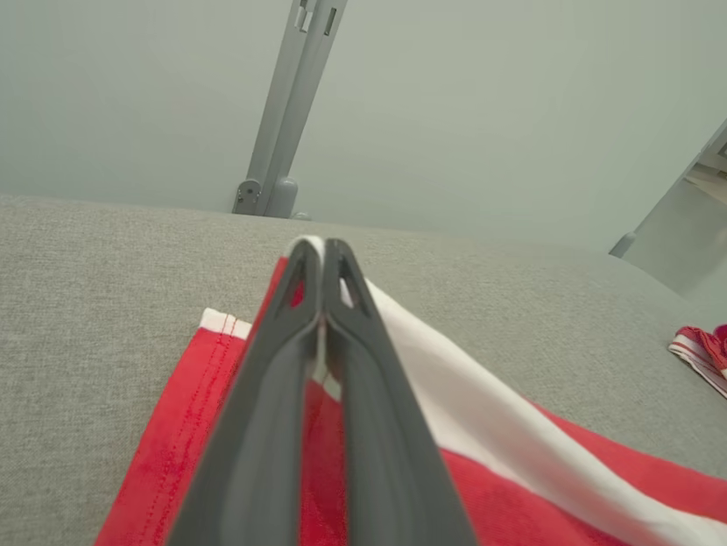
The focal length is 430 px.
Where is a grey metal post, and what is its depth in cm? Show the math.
Location: (295, 77)
Edges: (276, 63), (321, 76)
Apparent span = √((321 − 276)² + (76 − 63)²) = 47 px
Real span ≈ 6.9 cm
Depth = focal length × real span ÷ apparent span = 430 × 6.9 ÷ 47 = 63.1 cm
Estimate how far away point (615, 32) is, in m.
0.715
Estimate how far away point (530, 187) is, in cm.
87.7
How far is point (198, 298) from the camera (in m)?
0.242
